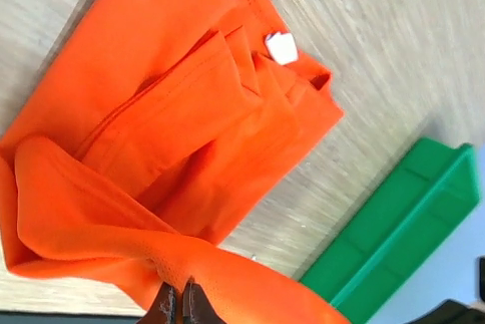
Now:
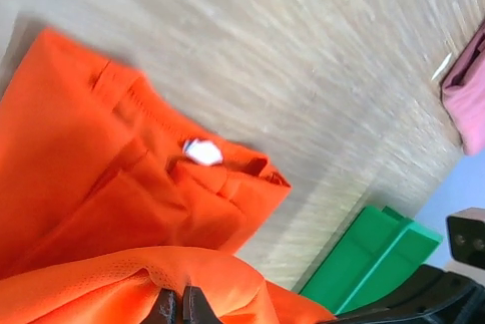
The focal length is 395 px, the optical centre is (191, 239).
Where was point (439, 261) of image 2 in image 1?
[470, 230]
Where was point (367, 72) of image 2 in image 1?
out of view
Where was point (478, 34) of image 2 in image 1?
out of view
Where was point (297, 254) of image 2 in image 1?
[357, 168]
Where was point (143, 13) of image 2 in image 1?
out of view
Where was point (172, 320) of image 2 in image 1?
on the gripper
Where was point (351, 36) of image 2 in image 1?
out of view
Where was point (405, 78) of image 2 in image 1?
out of view
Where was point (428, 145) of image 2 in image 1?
[481, 91]
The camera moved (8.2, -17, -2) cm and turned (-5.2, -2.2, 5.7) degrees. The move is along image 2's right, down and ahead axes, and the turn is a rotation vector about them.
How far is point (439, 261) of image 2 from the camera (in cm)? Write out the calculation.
Match in image 1: (470, 230)
Lens distortion: small
Corrected for the turn = (470, 230) rotated by (5.2, 2.2, -5.7) degrees = (492, 164)
Disparity in y = 164 - 261 = -97 px
Pixels from centre = 164 - 239 = -75 px
Depth = (focal length * move down - pixels from centre * move ahead) / disparity = (395 * (-17) - (-75) * (-2)) / (-97) = (-6715 - 150) / (-97) = -6865 / (-97) = 70.8 cm
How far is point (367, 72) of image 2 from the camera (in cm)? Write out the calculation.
Match in image 1: out of view, so can't triangulate
Depth: about 33.7 cm
